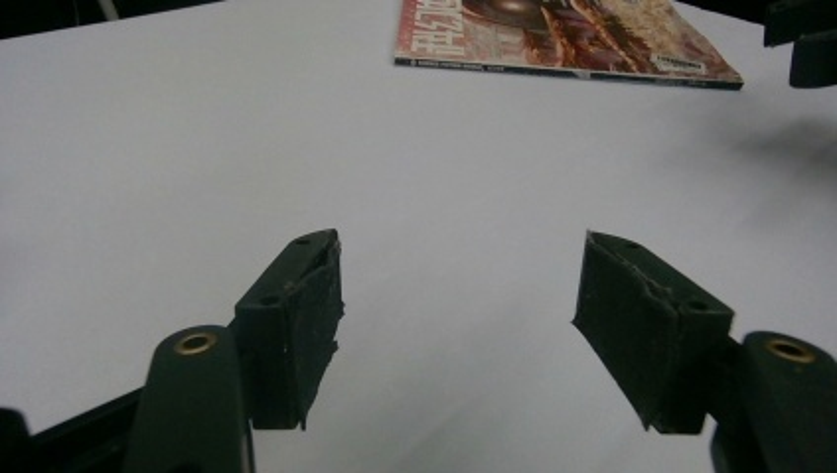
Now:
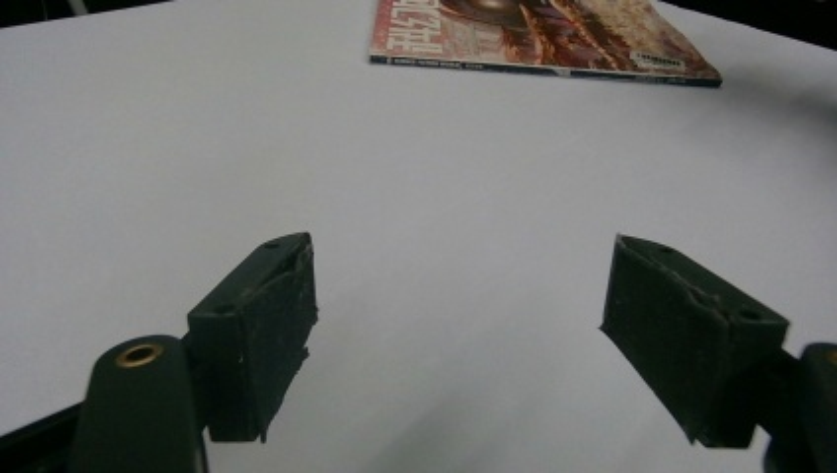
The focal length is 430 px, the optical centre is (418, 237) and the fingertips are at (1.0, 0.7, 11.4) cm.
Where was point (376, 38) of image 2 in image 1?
[400, 40]
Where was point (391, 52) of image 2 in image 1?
[415, 54]
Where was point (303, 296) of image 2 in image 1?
[332, 291]
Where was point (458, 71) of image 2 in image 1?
[480, 73]
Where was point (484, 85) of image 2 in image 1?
[504, 88]
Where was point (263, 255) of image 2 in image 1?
[297, 250]
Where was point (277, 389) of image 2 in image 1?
[313, 379]
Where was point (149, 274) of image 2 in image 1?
[186, 268]
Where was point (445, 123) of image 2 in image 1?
[466, 123]
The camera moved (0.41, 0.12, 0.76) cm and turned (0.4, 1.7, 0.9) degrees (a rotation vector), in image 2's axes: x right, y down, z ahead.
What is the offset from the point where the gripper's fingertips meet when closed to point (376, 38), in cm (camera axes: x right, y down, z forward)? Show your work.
Same point in image 1: (400, 40)
Lens distortion: small
Without the rotation = (400, 40) rotated by (-0.4, -1.7, -0.9) degrees = (384, 44)
Disparity in x = 384 - 376 = 8 px, too small to triangulate
Estimated depth ~ 32.1 cm
Right of the camera ~ -3.2 cm
Down from the camera ~ -15.0 cm
Offset = (right, down, depth) - fingertips = (-3.2, -15.0, 32.1) - (1.0, 0.7, 11.4) = (-4.2, -15.7, 20.7) cm
Between the fingers? no
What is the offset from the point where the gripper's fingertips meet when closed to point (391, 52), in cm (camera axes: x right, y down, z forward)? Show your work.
Same point in image 1: (415, 54)
Lens distortion: small
Without the rotation = (415, 54) rotated by (-0.4, -1.7, -0.9) degrees = (399, 58)
Disparity in x = 399 - 391 = 8 px, too small to triangulate
Estimated depth ~ 30.6 cm
Right of the camera = (x - centre x) * depth / focal length = (391 - 418) * 30.6 / 430 = -1.9 cm
Down from the camera = (y - centre y) * depth / focal length = (52 - 237) * 30.6 / 430 = -13.2 cm
Offset = (right, down, depth) - fingertips = (-1.9, -13.2, 30.6) - (1.0, 0.7, 11.4) = (-2.9, -13.9, 19.2) cm
Between the fingers? no
